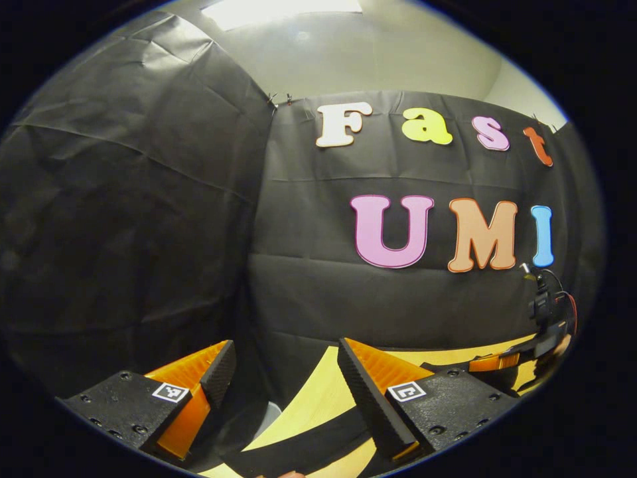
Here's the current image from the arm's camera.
Prompt: I'd like to know which is nearer the camera: pixel [353, 154] or pixel [113, 200].
[1] pixel [113, 200]
[2] pixel [353, 154]
Response: [1] pixel [113, 200]

Prompt: From where this photo was taken, how far away is pixel [176, 326]?
[1] 0.41 m
[2] 1.61 m
[3] 0.82 m
[4] 3.18 m
Response: [1] 0.41 m

Prompt: Depth reading at pixel [314, 297]?
[1] 0.76 m
[2] 1.09 m
Response: [1] 0.76 m

Prompt: Kindly provide the distance between pixel [176, 326] and pixel [314, 297].
[1] 0.49 m
[2] 1.04 m
[3] 2.19 m
Response: [1] 0.49 m

Prompt: How much is the distance from pixel [432, 129] to pixel [353, 154]?
[1] 0.89 m
[2] 0.41 m
Response: [2] 0.41 m

